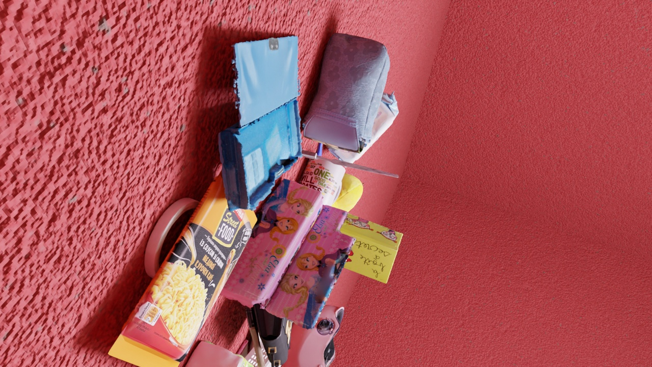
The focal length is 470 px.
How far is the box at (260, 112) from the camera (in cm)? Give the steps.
Endpoints: (253, 40), (253, 210)
Actual size ≈ 20.5 cm
Size in pixels = 210 - 40 = 170 px
Distance from the camera = focal length * actual size / size in pixels = 470 * 20.5 / 170 = 56.7 cm
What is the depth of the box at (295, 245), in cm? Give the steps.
Endpoints: (307, 186), (249, 306)
Actual size ≈ 20.4 cm
Size in pixels = sqrt((307 - 249)^2 + (306 - 186)^2) = 133 px
Distance from the camera = focal length * actual size / size in pixels = 470 * 20.4 / 133 = 72.1 cm
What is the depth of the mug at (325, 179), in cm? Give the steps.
Endpoints: (338, 165), (323, 204)
Actual size ≈ 8.4 cm
Size in pixels = sqrt((338 - 323)^2 + (204 - 165)^2) = 42 px
Distance from the camera = focal length * actual size / size in pixels = 470 * 8.4 / 42 = 94.0 cm
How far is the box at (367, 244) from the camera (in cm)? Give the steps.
Endpoints: (340, 229), (398, 250)
Actual size ≈ 15.3 cm
Size in pixels = sqrt((398 - 340)^2 + (250 - 229)^2) = 62 px
Distance from the camera = focal length * actual size / size in pixels = 470 * 15.3 / 62 = 116.0 cm
